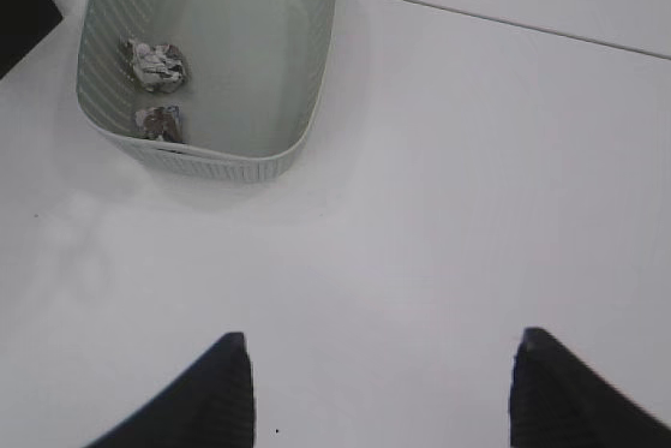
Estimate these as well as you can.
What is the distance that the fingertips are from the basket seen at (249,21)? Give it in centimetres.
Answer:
44.0 centimeters
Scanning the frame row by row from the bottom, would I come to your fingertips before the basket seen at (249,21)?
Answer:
yes
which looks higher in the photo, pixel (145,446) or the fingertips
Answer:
the fingertips
